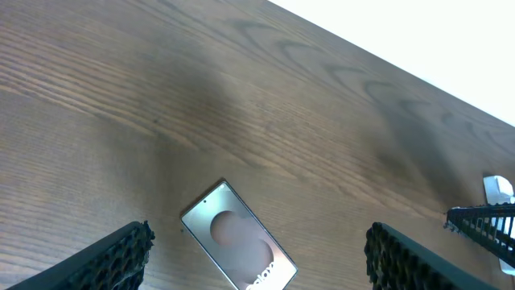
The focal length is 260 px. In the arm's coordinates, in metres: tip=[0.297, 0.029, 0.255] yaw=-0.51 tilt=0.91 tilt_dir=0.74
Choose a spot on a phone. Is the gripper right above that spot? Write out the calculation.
Phone: at (240, 246)
Where the gripper would land: (176, 247)
Gap right in the picture ≈ 0.082 m
Gap up in the picture ≈ 0.003 m
Picture right, in the arm's axes = (cos(yaw), sin(yaw)) = (cos(-0.51), sin(-0.51)) = (0.873, -0.488)
Picture up, in the arm's axes = (-sin(yaw), cos(yaw)) = (0.488, 0.873)
Move = gap right × picture right + gap up × picture up = 0.082 × (0.873, -0.488) + 0.003 × (0.488, 0.873) = (0.073, -0.037) m
New position = tip + move = (0.297, 0.029) + (0.073, -0.037) = (0.370, -0.008) m
Distance to move = √(0.073² + (-0.037)²) = 0.082 m
Lined up (within 0.02 m)? 0.082 ≥ 0.02, so no
